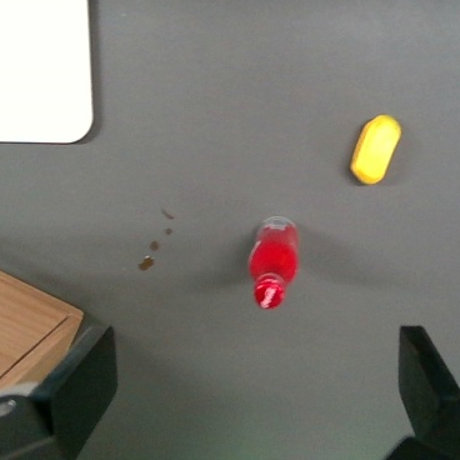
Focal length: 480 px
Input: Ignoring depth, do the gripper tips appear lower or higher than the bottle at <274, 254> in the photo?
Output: lower
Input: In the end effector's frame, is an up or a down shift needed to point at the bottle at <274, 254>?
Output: down
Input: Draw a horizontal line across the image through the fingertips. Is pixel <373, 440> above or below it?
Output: below
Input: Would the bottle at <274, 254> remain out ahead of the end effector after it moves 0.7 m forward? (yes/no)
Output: no
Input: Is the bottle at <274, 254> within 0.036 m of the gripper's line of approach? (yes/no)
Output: no
